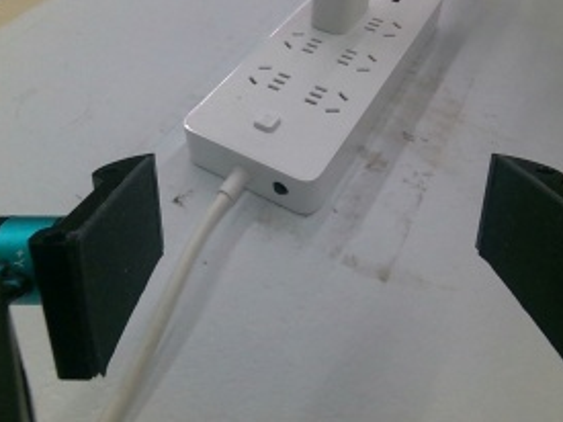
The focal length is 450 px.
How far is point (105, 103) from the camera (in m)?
0.306
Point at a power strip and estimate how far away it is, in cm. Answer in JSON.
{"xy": [281, 121], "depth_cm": 24.8}
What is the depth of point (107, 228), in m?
0.080
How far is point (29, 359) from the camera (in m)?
0.198
